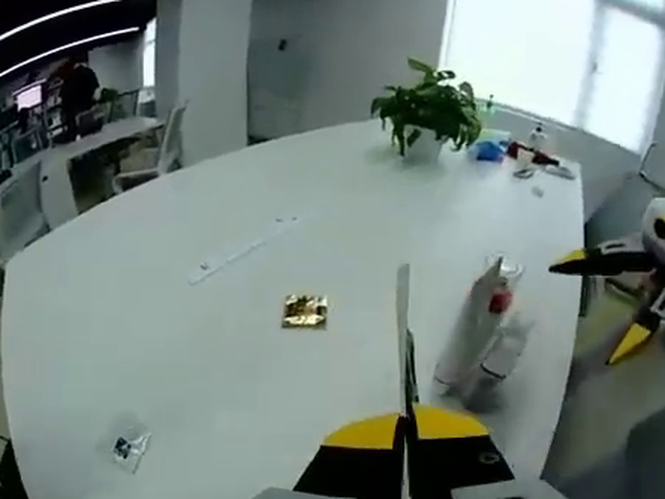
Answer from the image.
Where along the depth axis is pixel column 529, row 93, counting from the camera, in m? 1.822 meters
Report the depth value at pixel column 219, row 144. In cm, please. 287.3 centimeters
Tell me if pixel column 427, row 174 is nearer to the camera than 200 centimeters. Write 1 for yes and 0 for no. 1
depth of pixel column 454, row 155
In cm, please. 119.0 centimeters
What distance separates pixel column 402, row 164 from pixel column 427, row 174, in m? 0.111 meters
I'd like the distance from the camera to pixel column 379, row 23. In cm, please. 225.3 centimeters
